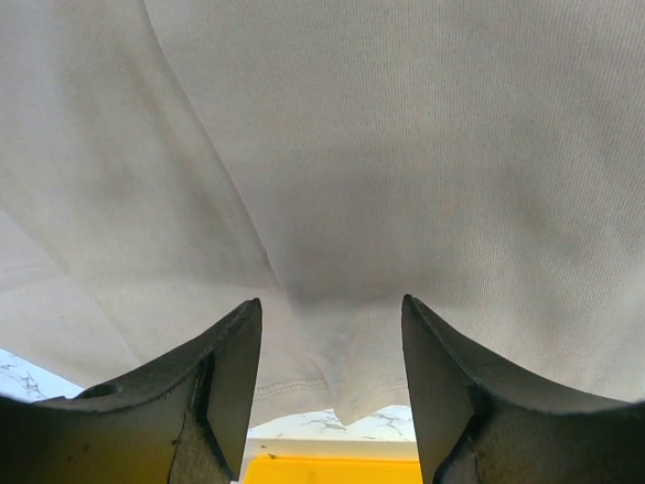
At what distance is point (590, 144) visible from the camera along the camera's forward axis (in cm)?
10.9

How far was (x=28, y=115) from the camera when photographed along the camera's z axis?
5.28 inches

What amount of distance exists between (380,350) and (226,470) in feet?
0.311

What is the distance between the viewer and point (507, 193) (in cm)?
12.2

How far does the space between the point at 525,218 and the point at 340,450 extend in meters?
0.192

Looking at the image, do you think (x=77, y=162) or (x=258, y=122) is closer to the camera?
(x=258, y=122)

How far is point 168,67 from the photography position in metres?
0.117

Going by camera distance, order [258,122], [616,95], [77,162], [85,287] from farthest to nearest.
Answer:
[85,287]
[77,162]
[258,122]
[616,95]

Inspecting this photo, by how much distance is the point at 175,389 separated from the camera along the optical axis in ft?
0.244

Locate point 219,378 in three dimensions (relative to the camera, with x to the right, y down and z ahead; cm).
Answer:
(-2.3, 3.0, 9.5)

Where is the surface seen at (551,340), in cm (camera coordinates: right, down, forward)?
(8.3, 3.5, 15.2)

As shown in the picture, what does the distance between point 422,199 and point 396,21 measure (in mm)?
50

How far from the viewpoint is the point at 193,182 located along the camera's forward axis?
0.462ft

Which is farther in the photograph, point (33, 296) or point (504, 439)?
point (33, 296)

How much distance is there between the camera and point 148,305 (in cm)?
18.9

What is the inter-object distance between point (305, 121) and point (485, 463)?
9.2cm

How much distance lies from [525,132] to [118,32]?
0.354ft

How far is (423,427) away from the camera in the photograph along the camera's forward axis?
11.2 centimetres

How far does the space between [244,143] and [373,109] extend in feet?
0.128

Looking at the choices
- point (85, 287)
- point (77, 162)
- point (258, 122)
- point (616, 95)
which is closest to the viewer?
point (616, 95)

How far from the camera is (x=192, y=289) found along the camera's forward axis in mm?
176

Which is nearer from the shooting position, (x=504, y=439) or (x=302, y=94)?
(x=504, y=439)

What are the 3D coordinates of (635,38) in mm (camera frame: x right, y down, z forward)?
(69, -45, 94)
